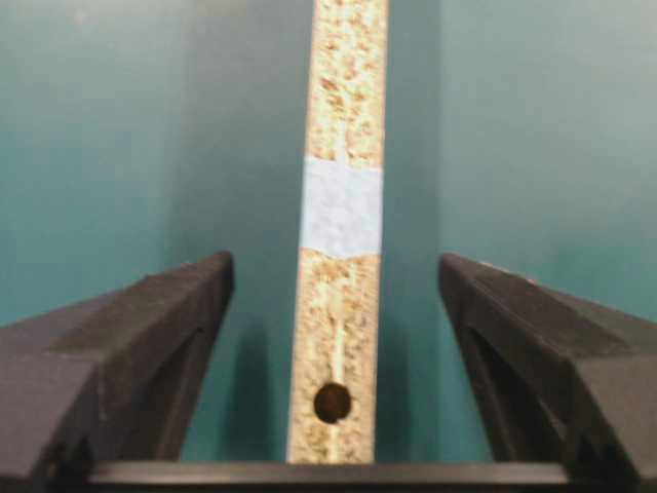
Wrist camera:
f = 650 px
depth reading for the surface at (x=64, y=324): 9.3 cm.
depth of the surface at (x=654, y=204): 15.9 cm.
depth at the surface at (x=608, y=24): 16.9 cm.
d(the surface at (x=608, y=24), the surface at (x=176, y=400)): 14.2 cm.
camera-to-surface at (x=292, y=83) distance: 16.5 cm.
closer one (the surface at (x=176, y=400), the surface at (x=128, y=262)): The surface at (x=176, y=400).
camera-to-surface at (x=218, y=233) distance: 15.7 cm.
